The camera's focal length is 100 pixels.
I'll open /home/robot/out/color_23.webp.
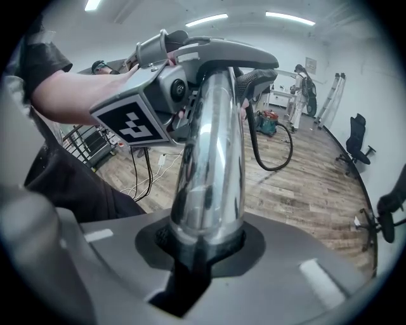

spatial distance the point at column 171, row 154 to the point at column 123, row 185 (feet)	3
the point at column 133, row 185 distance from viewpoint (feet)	4
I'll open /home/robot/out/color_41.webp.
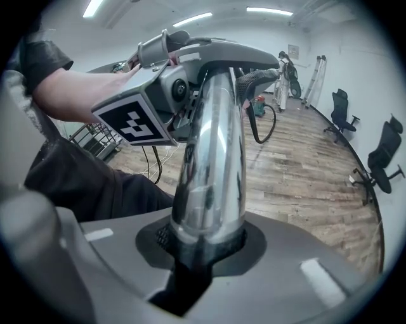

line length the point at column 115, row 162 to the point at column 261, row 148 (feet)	9
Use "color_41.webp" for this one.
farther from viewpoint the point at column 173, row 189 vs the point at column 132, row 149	point at column 132, row 149
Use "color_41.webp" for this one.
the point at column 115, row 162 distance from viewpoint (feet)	5
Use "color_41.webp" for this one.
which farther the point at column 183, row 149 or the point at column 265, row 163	point at column 183, row 149
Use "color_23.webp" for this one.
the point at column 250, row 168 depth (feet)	4
